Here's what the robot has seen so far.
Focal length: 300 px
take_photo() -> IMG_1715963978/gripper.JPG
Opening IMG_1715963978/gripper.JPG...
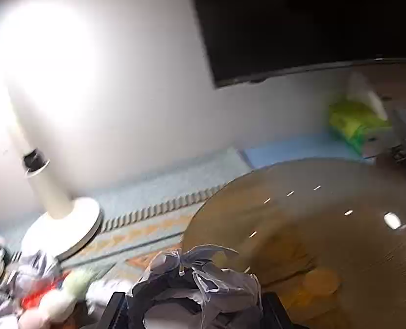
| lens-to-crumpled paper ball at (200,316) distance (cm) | 9.7 |
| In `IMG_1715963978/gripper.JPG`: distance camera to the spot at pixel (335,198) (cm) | 32.7 |
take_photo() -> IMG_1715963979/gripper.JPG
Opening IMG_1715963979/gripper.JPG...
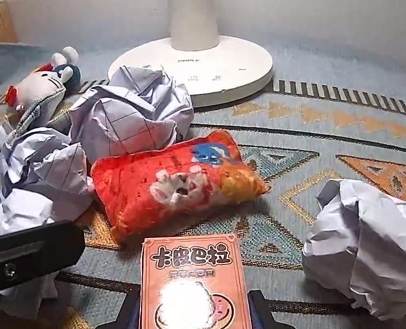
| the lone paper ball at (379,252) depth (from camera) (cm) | 8.8 |
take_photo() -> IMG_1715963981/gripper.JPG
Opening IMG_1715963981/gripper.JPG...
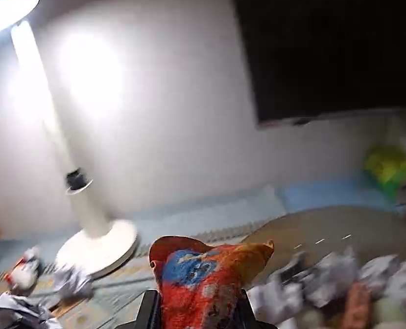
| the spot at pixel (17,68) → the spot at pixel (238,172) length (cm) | 46.7 |
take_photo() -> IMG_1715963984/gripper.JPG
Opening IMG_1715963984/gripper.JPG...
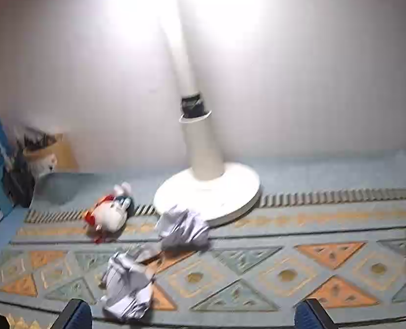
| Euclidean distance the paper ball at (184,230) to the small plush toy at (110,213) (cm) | 12.6 |
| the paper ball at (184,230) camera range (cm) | 33.9 |
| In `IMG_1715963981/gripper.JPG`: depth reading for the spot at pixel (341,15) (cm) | 36.4 |
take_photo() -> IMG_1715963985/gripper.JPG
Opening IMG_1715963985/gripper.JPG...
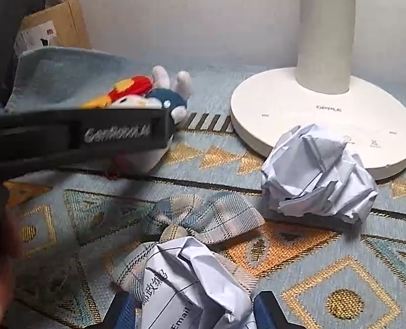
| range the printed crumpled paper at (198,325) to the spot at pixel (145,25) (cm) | 32.6 |
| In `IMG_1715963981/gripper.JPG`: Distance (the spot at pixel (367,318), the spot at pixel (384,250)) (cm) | 10.1 |
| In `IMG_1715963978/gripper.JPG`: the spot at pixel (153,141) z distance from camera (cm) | 53.9 |
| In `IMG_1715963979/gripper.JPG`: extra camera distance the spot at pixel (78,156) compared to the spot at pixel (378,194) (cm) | 4.2 |
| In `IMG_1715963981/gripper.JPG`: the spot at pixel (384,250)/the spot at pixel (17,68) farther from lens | spot at pixel (17,68) |
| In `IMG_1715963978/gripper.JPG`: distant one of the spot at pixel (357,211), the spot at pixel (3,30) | spot at pixel (3,30) |
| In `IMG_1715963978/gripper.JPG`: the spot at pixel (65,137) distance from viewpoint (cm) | 50.4 |
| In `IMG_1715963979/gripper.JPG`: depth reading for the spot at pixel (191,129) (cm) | 21.9 |
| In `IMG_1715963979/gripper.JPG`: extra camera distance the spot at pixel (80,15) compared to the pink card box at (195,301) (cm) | 25.0 |
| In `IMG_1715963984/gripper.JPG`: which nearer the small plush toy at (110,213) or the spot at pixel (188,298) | spot at pixel (188,298) |
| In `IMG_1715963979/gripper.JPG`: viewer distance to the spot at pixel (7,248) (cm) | 7.7 |
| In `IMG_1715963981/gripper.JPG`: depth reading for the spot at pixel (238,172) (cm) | 56.1 |
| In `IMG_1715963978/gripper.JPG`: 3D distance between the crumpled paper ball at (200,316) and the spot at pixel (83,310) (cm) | 26.9 |
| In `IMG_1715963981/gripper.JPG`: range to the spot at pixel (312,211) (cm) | 35.2 |
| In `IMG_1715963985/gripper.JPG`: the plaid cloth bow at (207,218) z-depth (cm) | 15.4 |
